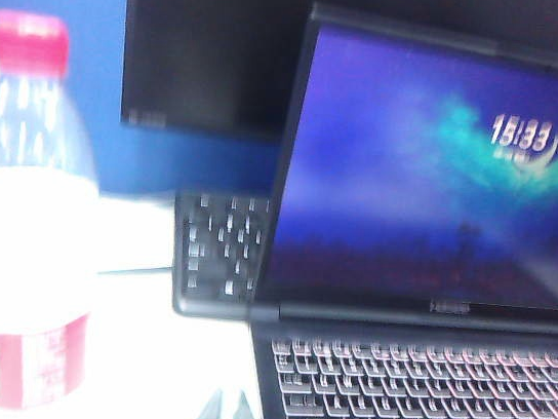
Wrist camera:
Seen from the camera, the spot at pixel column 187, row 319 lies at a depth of 0.397 m.
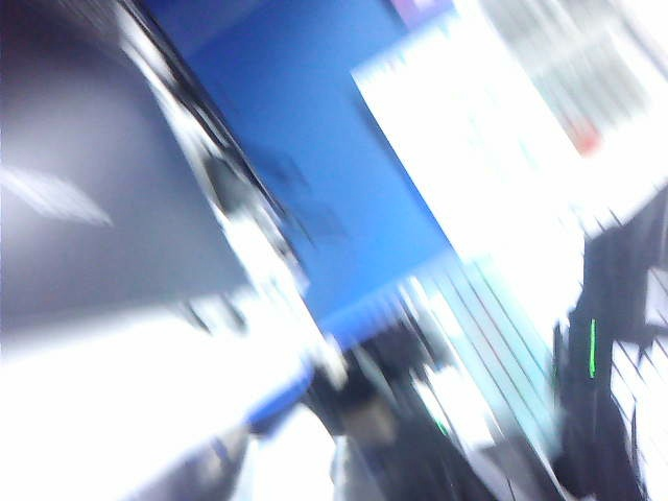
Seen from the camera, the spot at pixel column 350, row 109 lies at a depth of 0.737 m.
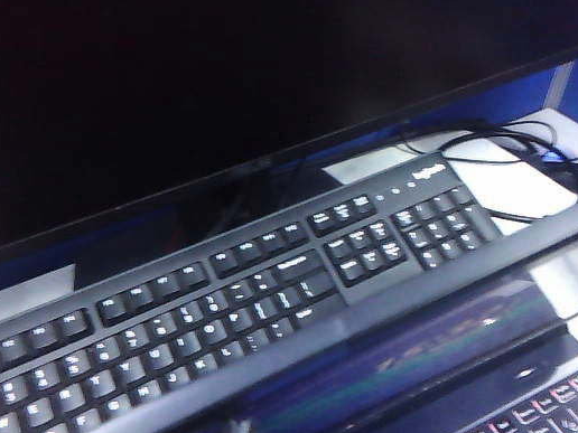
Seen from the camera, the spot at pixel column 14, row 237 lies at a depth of 0.274 m.
